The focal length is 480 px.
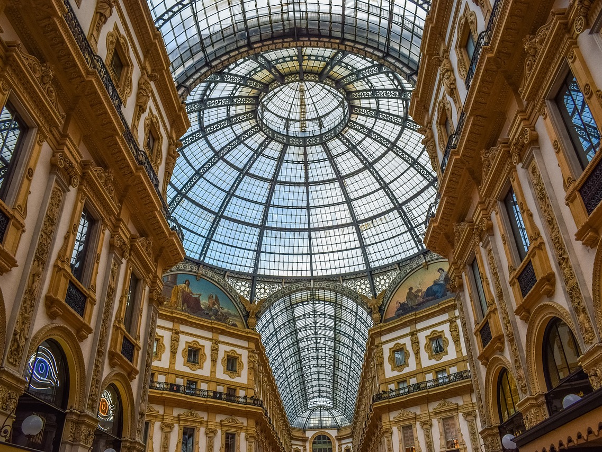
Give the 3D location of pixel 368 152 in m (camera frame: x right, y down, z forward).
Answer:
(6.25, -6.79, 44.39)

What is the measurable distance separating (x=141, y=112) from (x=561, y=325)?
16314 millimetres

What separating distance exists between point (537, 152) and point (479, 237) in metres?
5.23

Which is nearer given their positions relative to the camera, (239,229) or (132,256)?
(132,256)

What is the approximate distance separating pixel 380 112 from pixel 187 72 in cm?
1837

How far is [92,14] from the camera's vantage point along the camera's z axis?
1517 centimetres

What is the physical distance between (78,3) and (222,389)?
3004 cm

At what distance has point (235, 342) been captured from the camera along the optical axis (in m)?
40.3

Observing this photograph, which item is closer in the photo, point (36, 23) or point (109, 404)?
point (36, 23)

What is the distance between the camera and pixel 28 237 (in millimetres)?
11661

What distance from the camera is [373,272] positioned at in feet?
153

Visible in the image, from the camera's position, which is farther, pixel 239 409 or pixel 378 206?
pixel 378 206

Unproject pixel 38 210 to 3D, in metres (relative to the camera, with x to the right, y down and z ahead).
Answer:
(-6.73, -0.39, 12.25)

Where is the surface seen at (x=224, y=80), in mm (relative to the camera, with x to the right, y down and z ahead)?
(-5830, -11058, 36240)

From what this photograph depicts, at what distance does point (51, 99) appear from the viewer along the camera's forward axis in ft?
41.5

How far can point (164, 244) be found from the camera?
69.9 ft

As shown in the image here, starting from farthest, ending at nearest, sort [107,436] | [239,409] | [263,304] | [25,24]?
[263,304]
[239,409]
[107,436]
[25,24]

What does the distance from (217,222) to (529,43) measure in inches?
1419

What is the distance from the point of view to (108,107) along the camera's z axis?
14.5 m

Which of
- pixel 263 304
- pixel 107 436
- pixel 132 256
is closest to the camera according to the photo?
pixel 107 436

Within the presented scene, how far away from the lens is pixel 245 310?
43.8 meters

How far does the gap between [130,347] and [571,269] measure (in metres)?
14.8

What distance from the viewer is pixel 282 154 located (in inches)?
1818
